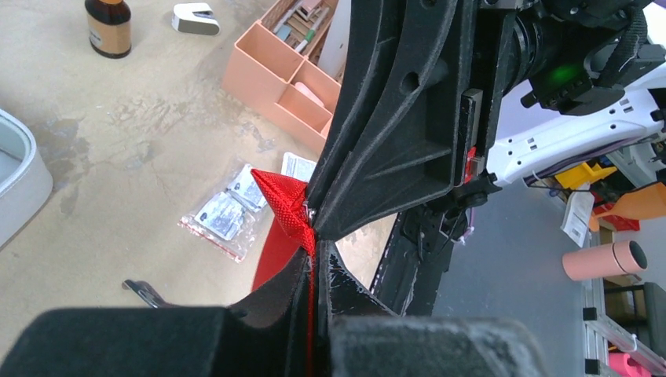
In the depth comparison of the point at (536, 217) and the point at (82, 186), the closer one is the point at (82, 186).
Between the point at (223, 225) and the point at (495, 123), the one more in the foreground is the point at (495, 123).
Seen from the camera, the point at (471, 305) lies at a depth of 58.4 cm.
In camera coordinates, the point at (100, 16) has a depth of 38.5 cm.
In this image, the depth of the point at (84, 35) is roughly 43.0 cm.
